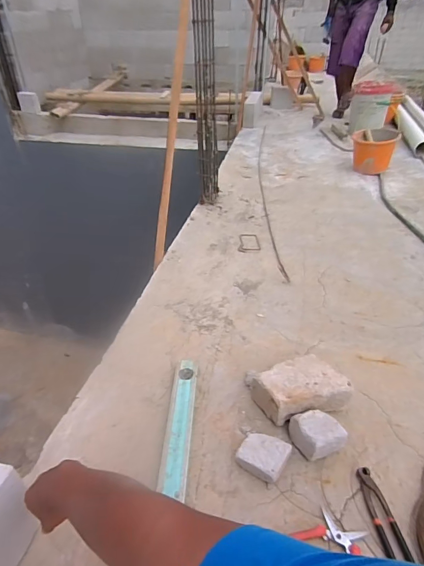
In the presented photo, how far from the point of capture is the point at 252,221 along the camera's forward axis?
192.3 centimetres

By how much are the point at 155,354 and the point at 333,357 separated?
52.8cm

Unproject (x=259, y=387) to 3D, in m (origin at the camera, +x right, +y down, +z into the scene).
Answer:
(0.120, 0.265, 0.904)

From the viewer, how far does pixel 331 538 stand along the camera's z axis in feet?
2.22

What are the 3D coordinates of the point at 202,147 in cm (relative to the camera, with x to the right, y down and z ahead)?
(-5.5, -71.5, 199.4)

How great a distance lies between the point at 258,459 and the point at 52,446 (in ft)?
1.58

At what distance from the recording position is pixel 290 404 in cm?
86.0

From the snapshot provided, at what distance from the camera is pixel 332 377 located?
907mm

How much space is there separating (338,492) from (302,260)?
98.1 centimetres

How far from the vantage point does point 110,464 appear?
0.79 meters

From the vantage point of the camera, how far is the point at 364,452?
85.0 centimetres

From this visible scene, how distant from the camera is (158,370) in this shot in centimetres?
102.5

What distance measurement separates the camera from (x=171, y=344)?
1.12 metres

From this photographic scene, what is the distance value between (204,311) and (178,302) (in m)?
0.10

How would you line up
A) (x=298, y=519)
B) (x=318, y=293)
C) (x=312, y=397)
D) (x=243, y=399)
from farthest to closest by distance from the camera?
(x=318, y=293), (x=243, y=399), (x=312, y=397), (x=298, y=519)

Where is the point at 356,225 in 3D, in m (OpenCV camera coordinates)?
(0.735, -0.286, 1.895)

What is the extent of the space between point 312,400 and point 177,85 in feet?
4.28

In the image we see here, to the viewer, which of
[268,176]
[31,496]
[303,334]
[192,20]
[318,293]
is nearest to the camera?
[31,496]

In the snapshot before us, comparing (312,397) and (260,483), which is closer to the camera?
(260,483)

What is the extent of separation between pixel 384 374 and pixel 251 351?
0.38m

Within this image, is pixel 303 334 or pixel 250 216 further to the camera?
pixel 250 216

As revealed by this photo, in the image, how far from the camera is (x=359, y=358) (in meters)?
1.09

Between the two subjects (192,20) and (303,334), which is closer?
(303,334)
